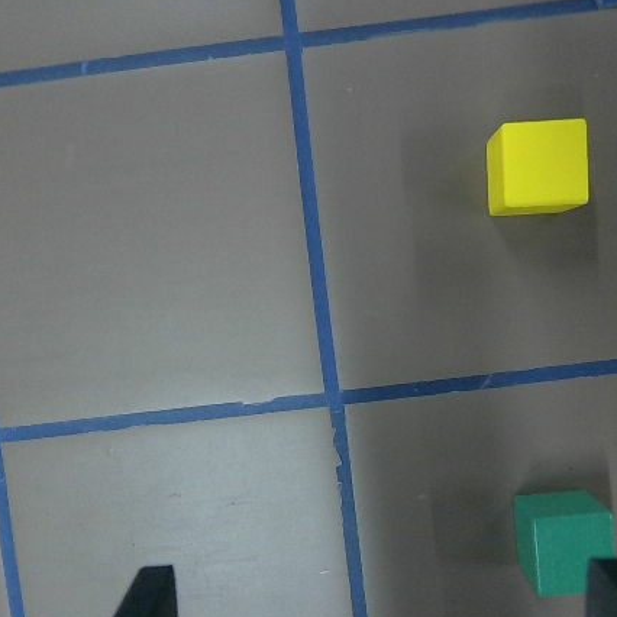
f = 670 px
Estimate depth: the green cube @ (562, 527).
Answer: 0.408 meters
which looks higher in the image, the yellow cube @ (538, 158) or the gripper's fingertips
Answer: The yellow cube @ (538, 158)
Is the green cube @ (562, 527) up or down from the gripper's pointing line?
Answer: Down
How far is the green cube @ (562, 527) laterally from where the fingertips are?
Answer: Right 0.131 meters
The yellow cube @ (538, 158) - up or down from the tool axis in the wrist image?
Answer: Up
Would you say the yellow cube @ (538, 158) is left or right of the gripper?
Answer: Right
